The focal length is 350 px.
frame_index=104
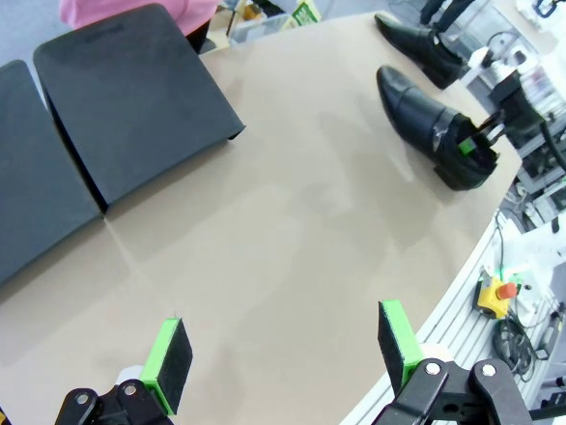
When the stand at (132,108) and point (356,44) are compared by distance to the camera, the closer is the stand at (132,108).
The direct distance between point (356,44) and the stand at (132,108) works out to 0.582m.
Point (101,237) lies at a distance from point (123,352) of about 0.148m.
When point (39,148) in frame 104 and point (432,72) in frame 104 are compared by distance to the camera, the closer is point (39,148) in frame 104.
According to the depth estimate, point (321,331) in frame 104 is 0.456m from the camera.
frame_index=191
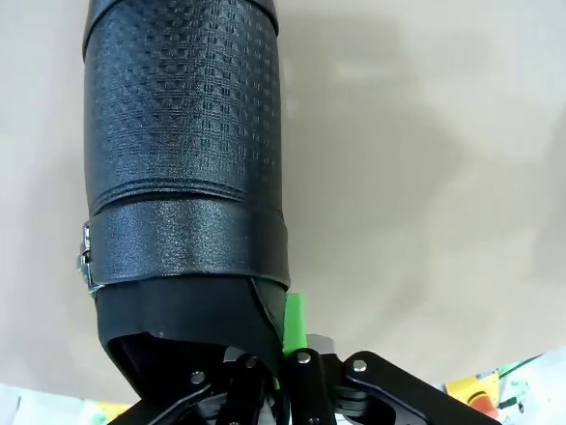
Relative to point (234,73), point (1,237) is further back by 0.078m.
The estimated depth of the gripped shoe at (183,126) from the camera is 0.098m.
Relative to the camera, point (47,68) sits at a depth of 0.145m.
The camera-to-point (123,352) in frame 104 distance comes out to 0.364m.
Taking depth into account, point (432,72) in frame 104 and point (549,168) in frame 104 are 2.292m apart.
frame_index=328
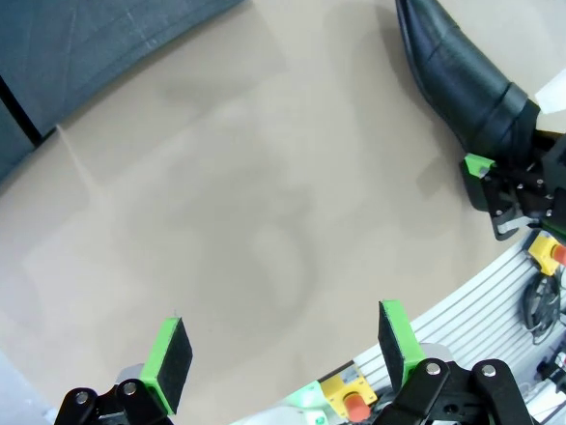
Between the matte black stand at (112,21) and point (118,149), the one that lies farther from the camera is point (118,149).
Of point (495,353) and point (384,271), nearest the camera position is point (384,271).
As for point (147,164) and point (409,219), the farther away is point (409,219).
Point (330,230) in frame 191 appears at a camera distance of 0.188m.
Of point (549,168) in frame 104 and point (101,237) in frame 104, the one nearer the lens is point (101,237) in frame 104.
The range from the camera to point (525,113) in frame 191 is 0.162m.
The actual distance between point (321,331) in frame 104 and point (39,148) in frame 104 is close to 0.430m.
